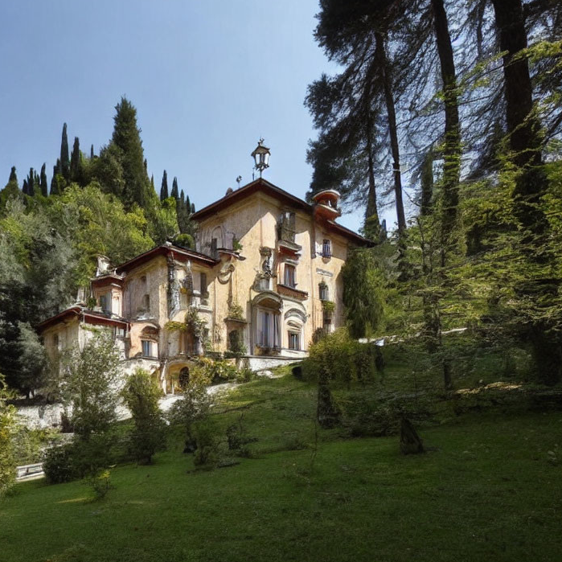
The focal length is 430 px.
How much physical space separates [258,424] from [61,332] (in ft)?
50.8

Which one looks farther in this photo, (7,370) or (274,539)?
(7,370)

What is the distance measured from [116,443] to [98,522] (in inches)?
270

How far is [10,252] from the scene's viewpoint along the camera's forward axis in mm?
25964

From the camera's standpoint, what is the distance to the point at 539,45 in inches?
185

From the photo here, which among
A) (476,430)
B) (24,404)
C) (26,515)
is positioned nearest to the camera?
(26,515)

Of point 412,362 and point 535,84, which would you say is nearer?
point 535,84

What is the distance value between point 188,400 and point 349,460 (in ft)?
21.1

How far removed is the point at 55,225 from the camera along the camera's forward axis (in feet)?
110

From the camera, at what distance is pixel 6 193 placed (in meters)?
53.1

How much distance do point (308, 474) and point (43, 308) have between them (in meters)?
23.1

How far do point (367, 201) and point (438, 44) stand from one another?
482 inches

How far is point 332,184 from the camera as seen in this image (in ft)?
100.0

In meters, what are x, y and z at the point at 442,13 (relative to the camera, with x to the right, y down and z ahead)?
(6.31, -10.47, 17.35)

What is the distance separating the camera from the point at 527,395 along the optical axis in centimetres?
965

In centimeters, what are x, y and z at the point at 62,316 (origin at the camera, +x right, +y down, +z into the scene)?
(-1158, 188, 2265)

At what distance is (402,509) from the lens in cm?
558

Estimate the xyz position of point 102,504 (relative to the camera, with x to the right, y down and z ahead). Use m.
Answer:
(-3.15, 3.95, 7.49)

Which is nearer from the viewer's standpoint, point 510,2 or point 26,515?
point 26,515

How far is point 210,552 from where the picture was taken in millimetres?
4815

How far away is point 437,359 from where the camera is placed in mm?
10197

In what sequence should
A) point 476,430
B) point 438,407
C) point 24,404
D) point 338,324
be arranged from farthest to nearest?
point 338,324
point 24,404
point 438,407
point 476,430

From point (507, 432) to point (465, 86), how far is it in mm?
6366
